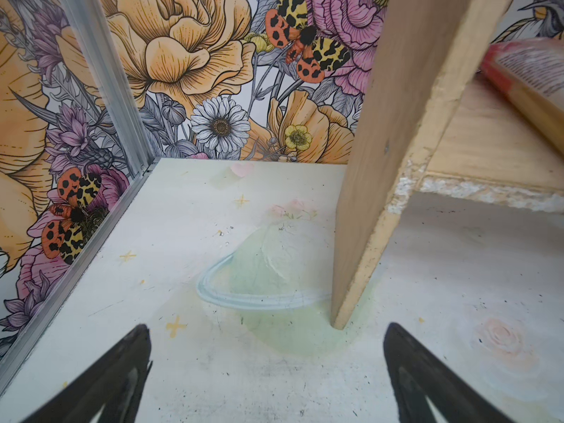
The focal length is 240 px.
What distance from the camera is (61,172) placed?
1.147 feet

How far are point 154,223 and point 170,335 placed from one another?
0.604 feet

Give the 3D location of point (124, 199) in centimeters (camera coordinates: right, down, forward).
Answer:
(-31.7, -2.3, 45.8)

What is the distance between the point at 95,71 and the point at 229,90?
236 millimetres

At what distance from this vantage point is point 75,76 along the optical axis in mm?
363

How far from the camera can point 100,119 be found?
0.42 m

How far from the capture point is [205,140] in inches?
20.79

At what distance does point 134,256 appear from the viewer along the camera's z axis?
344 millimetres

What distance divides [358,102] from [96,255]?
1.687ft

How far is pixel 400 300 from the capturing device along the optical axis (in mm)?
319

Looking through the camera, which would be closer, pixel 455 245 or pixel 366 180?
pixel 366 180

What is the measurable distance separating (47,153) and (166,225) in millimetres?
190

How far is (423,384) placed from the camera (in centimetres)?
7.8

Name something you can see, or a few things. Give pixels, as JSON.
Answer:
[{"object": "red-ended pack", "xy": [561, 92]}]

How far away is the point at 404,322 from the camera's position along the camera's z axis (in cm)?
30.0

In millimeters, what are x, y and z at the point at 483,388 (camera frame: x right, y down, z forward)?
(204, 167, 260)

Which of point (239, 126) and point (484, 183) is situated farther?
point (239, 126)

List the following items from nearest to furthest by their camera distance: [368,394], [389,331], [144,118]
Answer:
1. [389,331]
2. [368,394]
3. [144,118]
